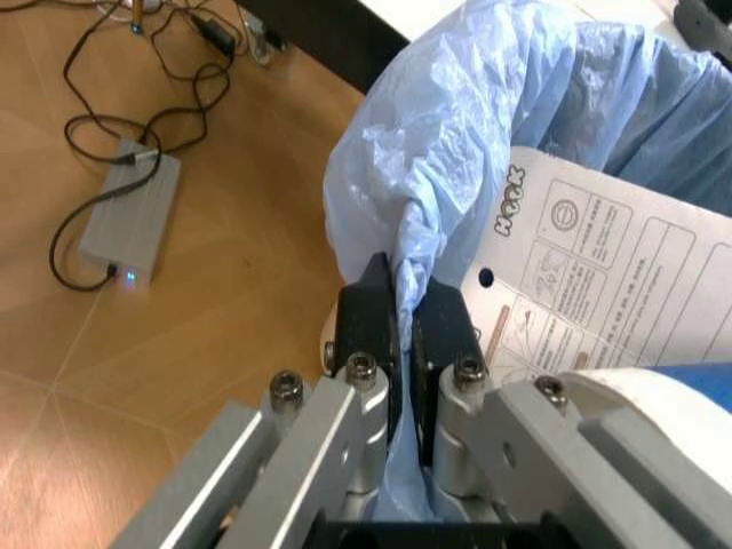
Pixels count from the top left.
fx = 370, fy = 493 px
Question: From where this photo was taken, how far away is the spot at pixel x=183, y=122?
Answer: 104.5 centimetres.

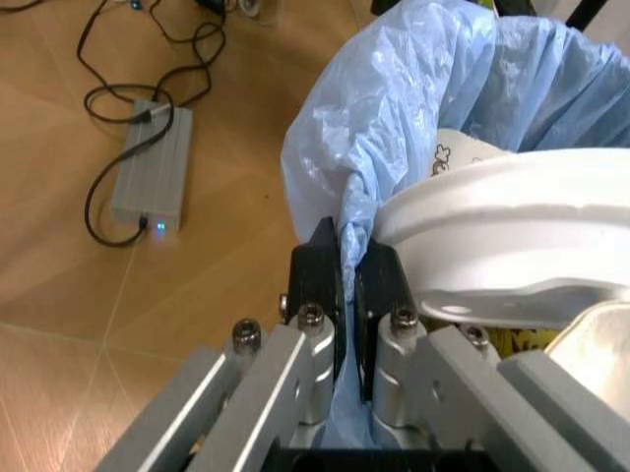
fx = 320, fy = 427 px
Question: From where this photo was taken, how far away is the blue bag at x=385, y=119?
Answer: 9.8 centimetres.

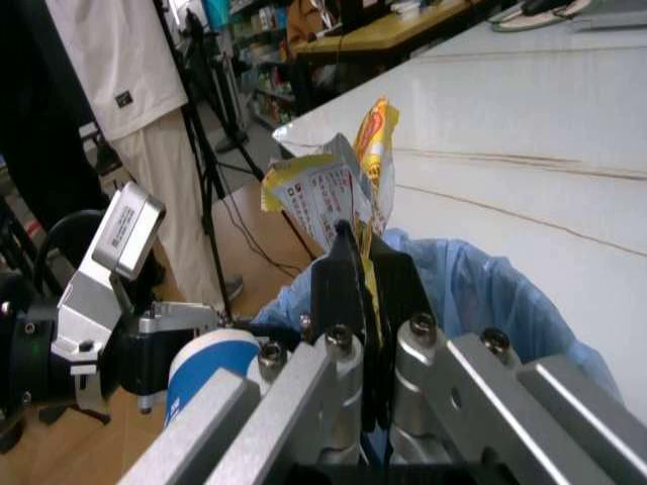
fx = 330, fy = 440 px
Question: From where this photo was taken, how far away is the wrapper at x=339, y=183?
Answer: 13.7 centimetres.

